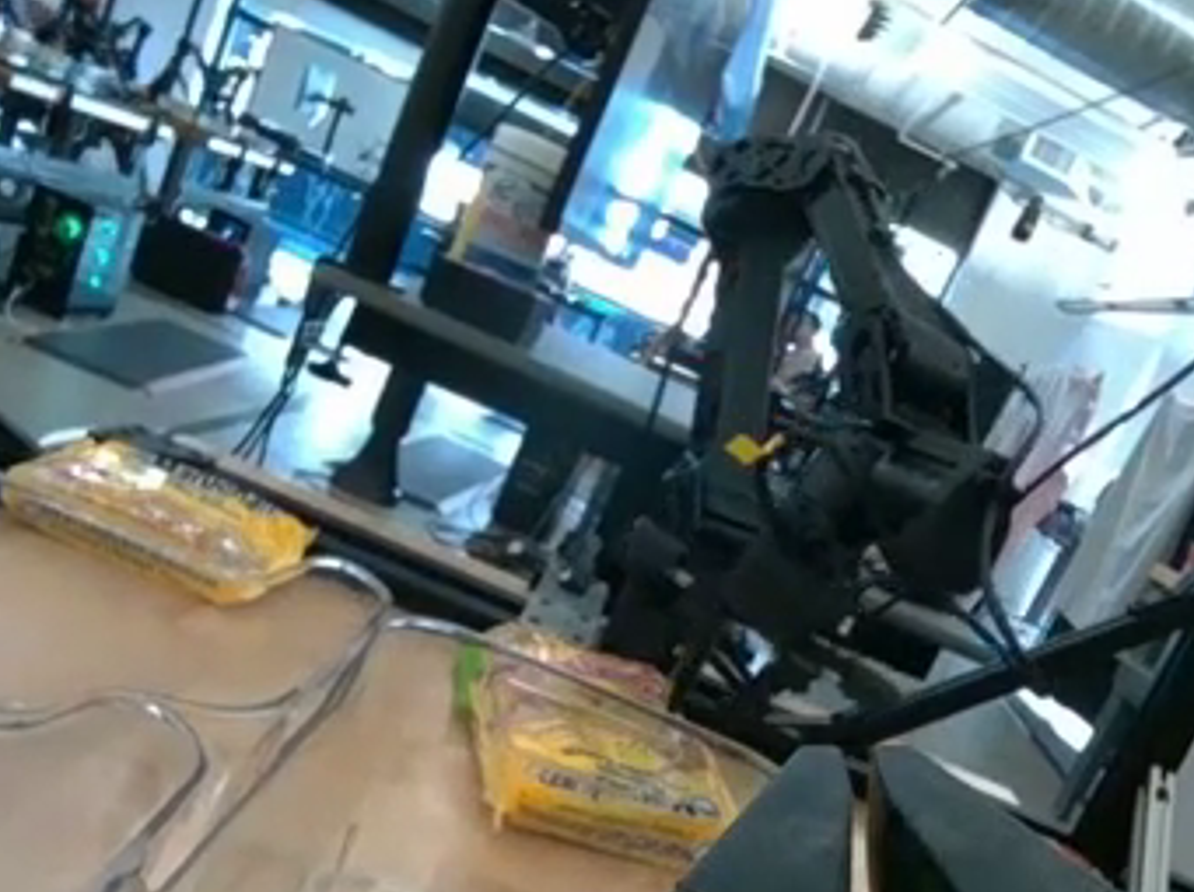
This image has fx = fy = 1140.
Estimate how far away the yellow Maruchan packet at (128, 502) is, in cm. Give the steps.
Physical size: about 15.4 cm
Edge pixels: (31, 462), (296, 572)
Size in the image = sqrt((296 - 31)^2 + (572 - 462)^2) = 287 px
Depth = focal length * physical size / size in the image = 1140 * 15.4 / 287 = 61.2 cm
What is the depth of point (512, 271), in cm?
126.4
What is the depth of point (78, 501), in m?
0.600
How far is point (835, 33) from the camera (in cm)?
479.8
